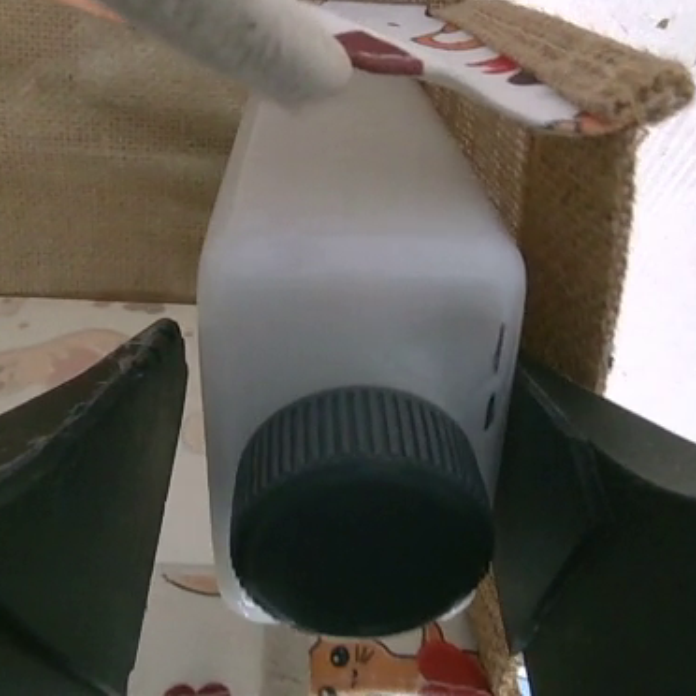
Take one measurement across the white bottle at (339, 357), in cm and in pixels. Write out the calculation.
Real size ~ 4.5 cm
Edge pixels: (201, 357), (515, 357)
Size in the image = 515 - 201 = 314 px
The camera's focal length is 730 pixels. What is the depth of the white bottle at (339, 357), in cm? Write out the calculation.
Distance = focal length * real size / size in the image = 730 * 4.5 / 314 = 10.5 cm
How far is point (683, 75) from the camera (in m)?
0.09
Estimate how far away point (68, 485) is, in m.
0.09
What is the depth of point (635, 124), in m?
0.10
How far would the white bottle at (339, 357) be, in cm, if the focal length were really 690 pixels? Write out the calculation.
Distance = focal length * real size / size in the image = 690 * 4.5 / 314 = 9.9 cm
